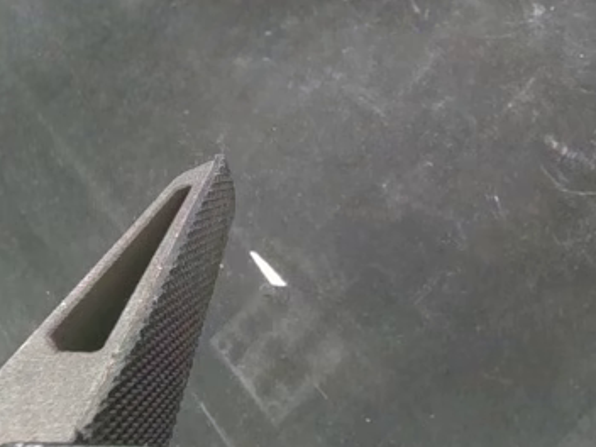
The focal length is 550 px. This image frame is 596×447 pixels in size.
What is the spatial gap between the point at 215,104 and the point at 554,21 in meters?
0.161

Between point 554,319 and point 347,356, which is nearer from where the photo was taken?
point 554,319

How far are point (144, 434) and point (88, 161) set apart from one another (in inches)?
9.25

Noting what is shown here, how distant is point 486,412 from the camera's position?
0.208m

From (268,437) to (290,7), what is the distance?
0.198 m

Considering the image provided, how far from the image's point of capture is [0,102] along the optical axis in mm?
333

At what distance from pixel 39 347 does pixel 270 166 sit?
177mm

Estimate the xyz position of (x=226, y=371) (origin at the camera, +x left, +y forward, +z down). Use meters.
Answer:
(0.031, 0.257, 0.066)

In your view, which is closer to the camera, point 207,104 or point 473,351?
point 473,351

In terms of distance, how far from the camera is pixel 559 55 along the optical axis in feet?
0.695

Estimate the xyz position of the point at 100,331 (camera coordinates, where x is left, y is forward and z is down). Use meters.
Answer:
(0.032, 0.099, 0.018)

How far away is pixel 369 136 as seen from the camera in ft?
0.792

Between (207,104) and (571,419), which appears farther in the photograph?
(207,104)

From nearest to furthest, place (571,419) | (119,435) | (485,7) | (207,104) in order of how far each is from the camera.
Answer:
(119,435)
(571,419)
(485,7)
(207,104)

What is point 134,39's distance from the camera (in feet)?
0.991

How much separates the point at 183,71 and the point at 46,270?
123 mm

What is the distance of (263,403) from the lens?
0.248 m

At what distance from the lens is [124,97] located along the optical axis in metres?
0.299

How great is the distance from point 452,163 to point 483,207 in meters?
0.023

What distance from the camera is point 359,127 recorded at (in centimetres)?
24.4

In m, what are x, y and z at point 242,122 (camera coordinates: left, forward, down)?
(0.025, 0.269, -0.048)

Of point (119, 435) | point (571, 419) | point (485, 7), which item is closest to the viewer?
point (119, 435)

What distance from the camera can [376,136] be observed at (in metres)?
0.240
